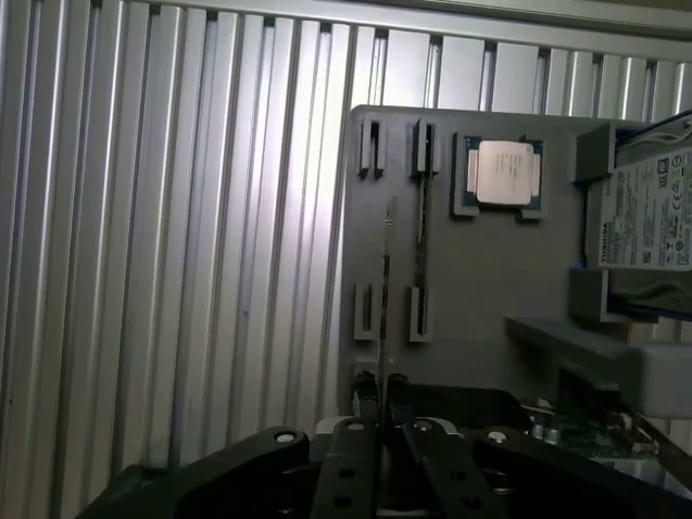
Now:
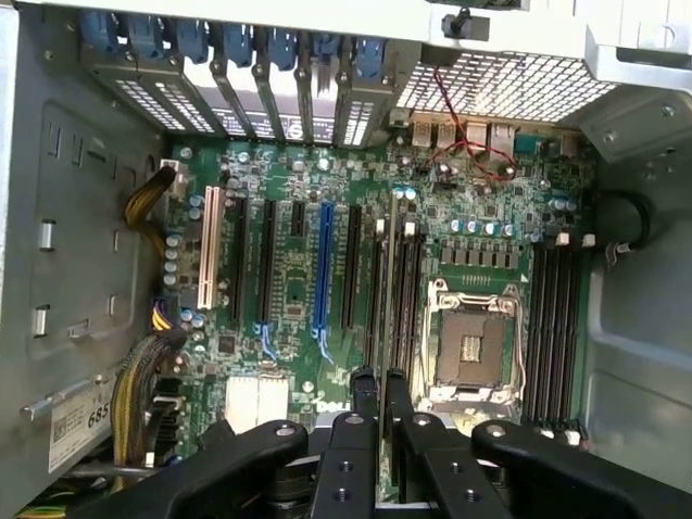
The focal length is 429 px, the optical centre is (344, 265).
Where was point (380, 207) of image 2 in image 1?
out of view
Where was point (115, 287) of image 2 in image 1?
out of view
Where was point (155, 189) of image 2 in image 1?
out of view
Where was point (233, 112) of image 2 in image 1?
out of view
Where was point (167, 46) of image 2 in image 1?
out of view
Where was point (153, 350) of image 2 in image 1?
out of view
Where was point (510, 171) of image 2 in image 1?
out of view
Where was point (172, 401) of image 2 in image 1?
out of view
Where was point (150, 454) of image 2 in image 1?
out of view
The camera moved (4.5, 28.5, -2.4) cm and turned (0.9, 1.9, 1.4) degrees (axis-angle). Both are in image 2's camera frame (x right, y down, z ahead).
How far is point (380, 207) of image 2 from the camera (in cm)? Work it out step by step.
In image 1: out of view, so can't triangulate
Depth ≈ 31.8 cm
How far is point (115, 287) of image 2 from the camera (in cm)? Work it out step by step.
In image 1: out of view, so can't triangulate
Depth ≈ 25.5 cm
